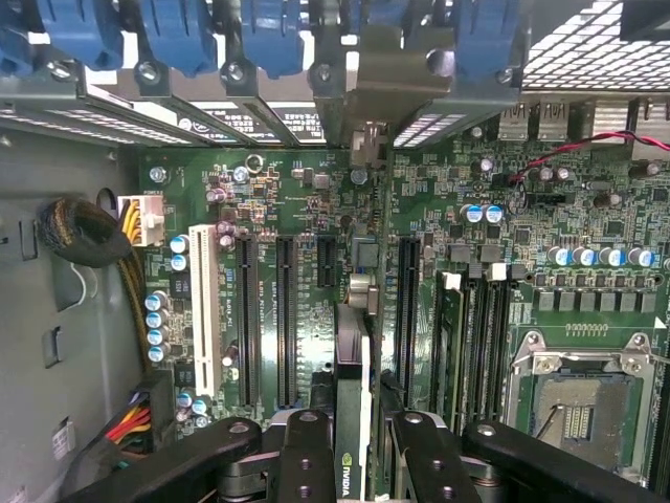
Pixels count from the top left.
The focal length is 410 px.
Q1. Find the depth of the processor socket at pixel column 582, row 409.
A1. Around 21.9 cm.

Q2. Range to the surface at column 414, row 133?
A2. Around 14.8 cm.

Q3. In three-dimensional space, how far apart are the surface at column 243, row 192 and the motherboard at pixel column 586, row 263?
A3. Around 17.2 cm.

